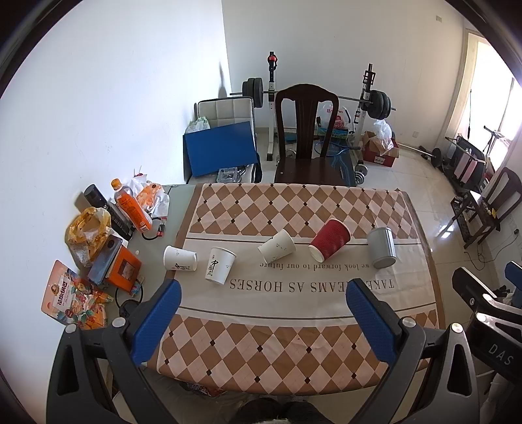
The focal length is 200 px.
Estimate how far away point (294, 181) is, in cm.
129.8
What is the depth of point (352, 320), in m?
0.461
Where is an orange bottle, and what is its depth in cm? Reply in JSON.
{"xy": [124, 198], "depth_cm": 52.6}
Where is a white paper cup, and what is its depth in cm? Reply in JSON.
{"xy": [222, 258], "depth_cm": 53.0}
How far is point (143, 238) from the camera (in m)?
0.658
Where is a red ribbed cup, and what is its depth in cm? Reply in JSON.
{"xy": [334, 234], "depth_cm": 54.5}
